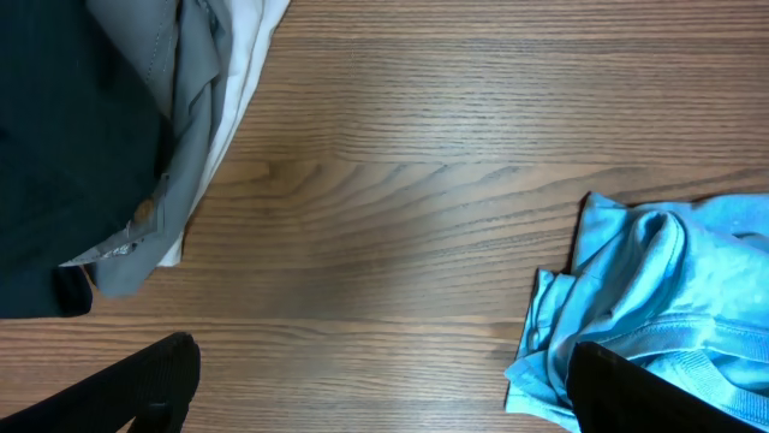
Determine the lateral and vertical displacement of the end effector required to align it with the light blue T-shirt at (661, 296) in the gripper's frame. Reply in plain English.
It's 18.2 cm to the right and 8.6 cm down.
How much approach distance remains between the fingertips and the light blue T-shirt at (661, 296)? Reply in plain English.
13.5 cm along the approach axis.
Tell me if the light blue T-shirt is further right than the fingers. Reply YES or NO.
YES
